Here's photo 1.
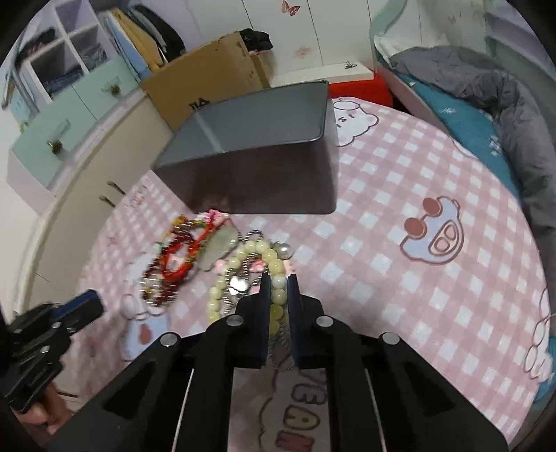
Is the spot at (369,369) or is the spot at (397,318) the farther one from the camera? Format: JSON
{"answer": "spot at (397,318)"}
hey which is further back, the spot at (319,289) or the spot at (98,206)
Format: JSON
{"answer": "spot at (98,206)"}
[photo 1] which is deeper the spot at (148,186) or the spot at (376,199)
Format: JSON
{"answer": "spot at (148,186)"}
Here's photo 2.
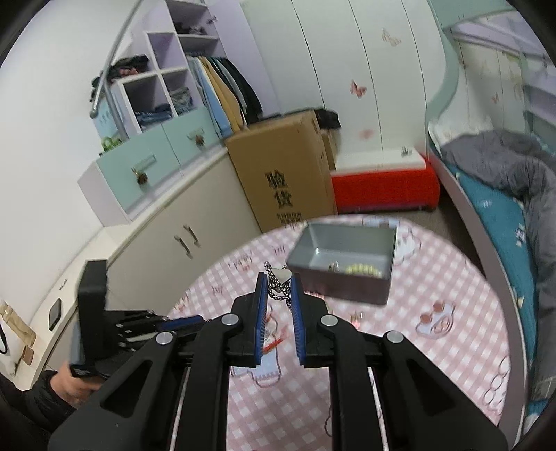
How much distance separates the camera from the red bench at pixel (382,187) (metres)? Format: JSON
{"answer_m": 1.276}
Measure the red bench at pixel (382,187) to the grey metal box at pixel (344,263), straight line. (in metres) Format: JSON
{"answer_m": 1.151}
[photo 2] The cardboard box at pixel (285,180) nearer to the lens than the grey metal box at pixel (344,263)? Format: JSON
{"answer": false}
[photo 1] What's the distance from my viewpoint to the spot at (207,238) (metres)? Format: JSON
{"answer_m": 0.171}
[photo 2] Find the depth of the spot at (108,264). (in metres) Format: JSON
{"answer_m": 0.522}
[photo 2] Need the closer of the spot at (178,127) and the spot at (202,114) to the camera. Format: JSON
{"answer": "spot at (178,127)"}
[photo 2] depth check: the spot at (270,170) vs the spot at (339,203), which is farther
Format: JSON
{"answer": "spot at (339,203)"}
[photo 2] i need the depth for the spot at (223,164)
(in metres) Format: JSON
{"answer_m": 1.074}
